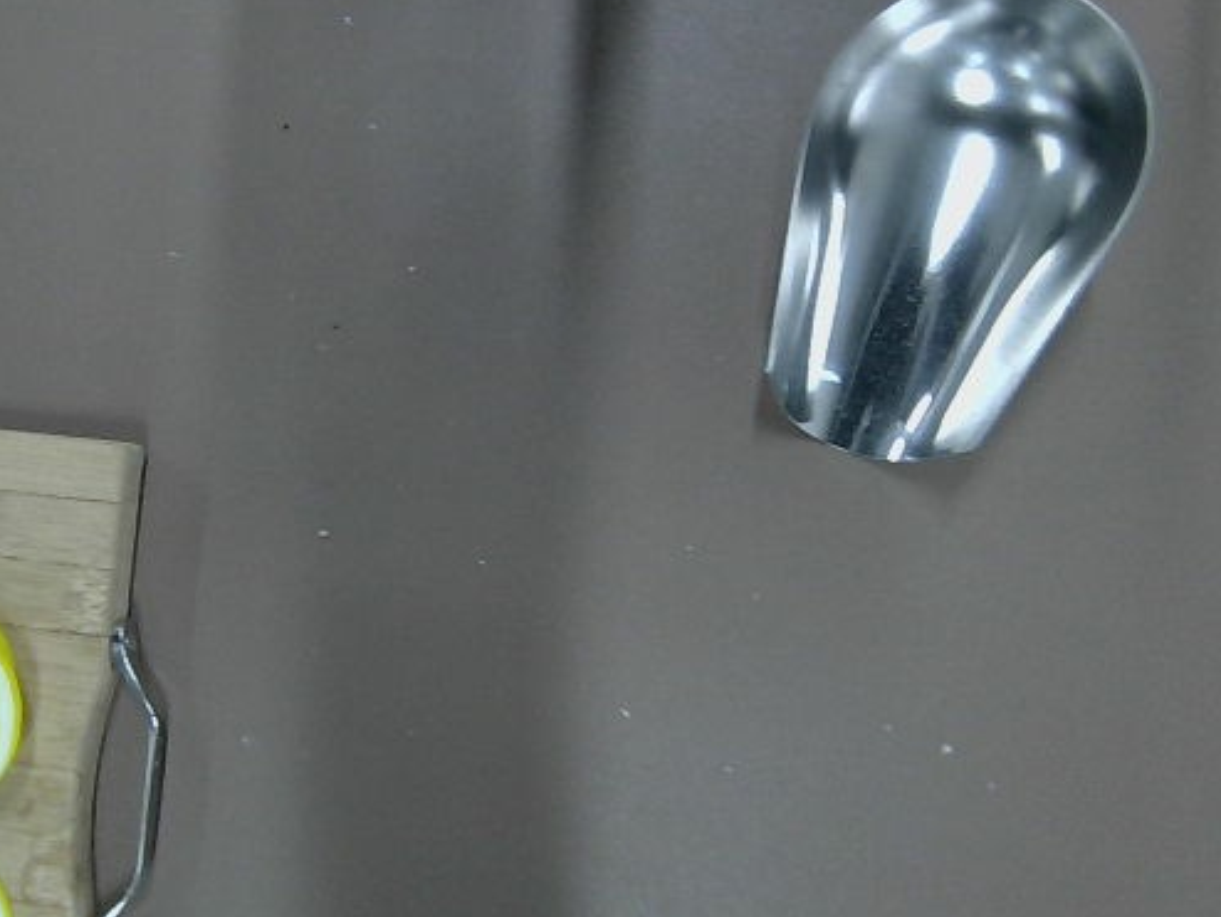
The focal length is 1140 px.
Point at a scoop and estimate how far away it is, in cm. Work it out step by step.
Position in the image: (975, 154)
Endpoints: (818, 100), (1140, 180)
Size in pixels = √((1140 - 818)² + (180 - 100)²) = 332 px
Actual size ≈ 9.7 cm
Depth = focal length · actual size / size in pixels = 1140 · 9.7 / 332 = 33.3 cm
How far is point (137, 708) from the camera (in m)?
0.392
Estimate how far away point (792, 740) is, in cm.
37.2
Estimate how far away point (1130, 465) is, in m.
0.366
